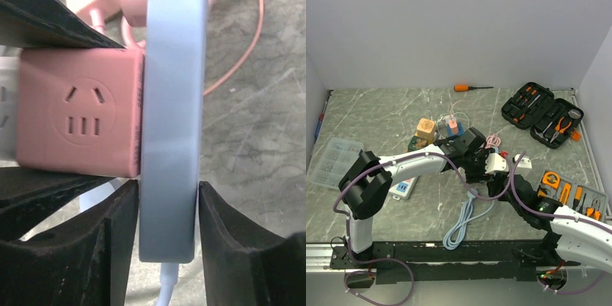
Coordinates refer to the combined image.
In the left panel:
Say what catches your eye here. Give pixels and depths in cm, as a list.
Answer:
- pink cube socket [78,115]: 13.0 cm
- flat blue plug [171,95]: 12.7 cm

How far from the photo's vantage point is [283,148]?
0.630ft

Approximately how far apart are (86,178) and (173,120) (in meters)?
0.051

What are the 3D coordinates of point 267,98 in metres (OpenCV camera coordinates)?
(0.086, -0.041, 0.201)

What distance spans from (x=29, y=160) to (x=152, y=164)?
5.8cm

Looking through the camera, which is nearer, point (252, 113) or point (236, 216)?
point (236, 216)

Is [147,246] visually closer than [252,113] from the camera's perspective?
Yes

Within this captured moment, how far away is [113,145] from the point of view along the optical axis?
127 mm

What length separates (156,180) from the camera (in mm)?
132

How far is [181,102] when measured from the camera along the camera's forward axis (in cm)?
12.7

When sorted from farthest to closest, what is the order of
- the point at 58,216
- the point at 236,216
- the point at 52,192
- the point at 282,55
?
the point at 58,216
the point at 282,55
the point at 52,192
the point at 236,216

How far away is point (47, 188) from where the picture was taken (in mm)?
118

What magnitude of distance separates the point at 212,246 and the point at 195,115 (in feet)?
0.204

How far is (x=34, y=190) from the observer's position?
4.43 inches

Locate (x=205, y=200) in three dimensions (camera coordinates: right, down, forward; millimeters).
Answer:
(21, 19, 111)

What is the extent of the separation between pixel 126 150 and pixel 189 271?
0.133 m

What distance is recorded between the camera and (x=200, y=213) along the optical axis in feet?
0.400

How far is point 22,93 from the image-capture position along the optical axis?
13.6 centimetres
